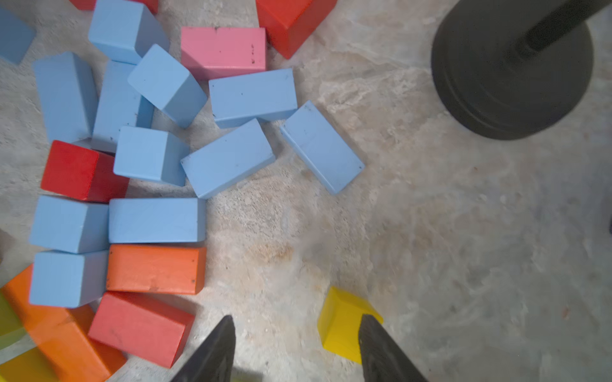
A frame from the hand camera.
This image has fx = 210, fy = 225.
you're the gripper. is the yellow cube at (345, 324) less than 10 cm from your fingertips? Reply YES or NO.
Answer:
YES.
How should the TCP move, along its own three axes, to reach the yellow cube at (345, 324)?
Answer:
2.9 cm right / 3.6 cm down / 2.6 cm forward.
